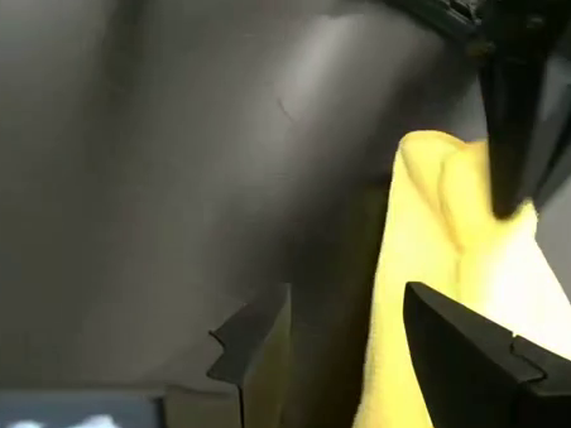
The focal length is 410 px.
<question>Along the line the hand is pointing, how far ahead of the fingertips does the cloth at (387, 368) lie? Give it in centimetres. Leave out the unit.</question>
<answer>2.5</answer>
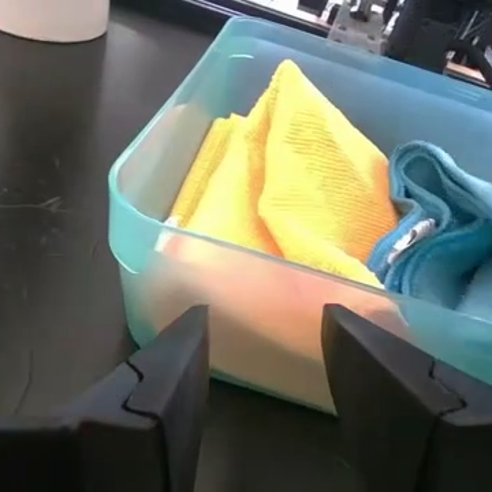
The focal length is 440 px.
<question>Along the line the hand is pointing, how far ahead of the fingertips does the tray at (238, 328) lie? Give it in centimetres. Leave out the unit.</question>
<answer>1.8</answer>
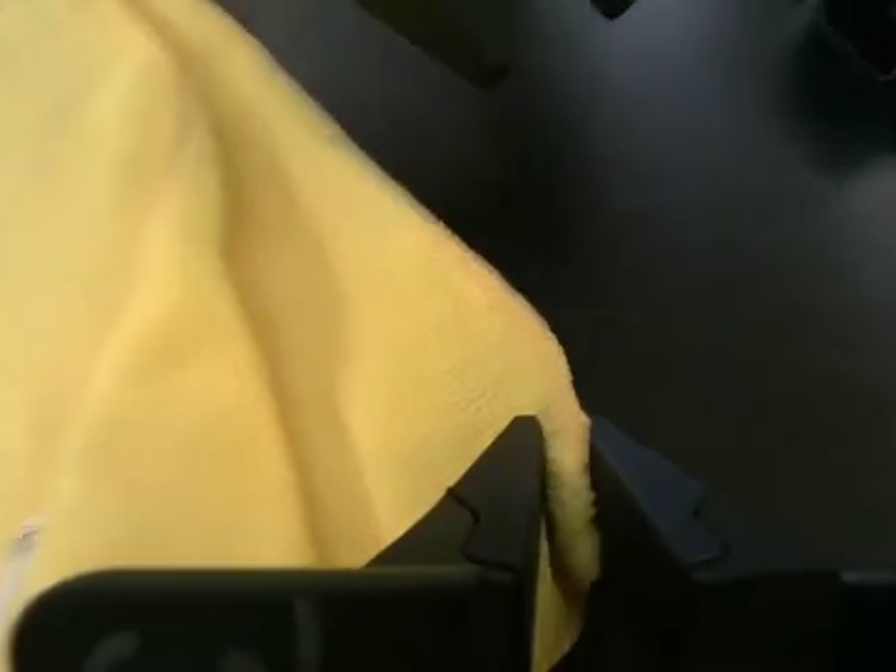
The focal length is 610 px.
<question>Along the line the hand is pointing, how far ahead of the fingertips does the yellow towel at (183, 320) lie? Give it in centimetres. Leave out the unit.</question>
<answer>3.8</answer>
